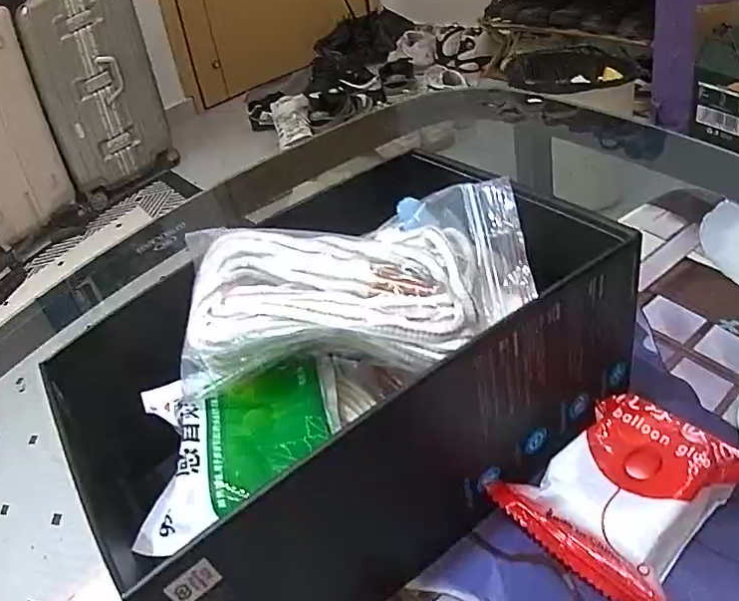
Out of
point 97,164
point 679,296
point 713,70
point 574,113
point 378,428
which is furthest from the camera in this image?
point 97,164

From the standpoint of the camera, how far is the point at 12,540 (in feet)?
0.83

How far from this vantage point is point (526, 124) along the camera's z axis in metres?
0.53

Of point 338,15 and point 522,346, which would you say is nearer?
point 522,346

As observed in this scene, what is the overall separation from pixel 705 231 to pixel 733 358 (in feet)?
0.35

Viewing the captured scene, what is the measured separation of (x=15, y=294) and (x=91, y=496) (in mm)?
1678

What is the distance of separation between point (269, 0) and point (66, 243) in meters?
1.29

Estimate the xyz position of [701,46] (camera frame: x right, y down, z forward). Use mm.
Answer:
(743, -663, 1242)

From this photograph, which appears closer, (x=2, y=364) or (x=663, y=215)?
(x=663, y=215)

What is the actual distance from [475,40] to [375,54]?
386mm

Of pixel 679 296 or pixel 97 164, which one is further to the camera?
pixel 97 164

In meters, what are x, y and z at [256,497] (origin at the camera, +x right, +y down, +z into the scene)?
(-0.026, 0.042, 0.128)

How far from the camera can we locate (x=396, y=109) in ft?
1.84

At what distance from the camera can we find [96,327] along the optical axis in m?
0.21

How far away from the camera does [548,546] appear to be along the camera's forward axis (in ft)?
0.53

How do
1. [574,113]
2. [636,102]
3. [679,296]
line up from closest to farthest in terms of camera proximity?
[679,296], [574,113], [636,102]

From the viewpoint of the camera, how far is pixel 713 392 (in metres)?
0.21

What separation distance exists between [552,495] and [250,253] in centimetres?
12.6

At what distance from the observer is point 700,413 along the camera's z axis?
204mm

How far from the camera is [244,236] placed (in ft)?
0.70

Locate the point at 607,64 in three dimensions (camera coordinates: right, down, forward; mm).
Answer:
(419, -472, 1053)

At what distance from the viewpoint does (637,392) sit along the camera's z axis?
22.0cm

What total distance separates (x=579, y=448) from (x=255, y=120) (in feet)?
6.29
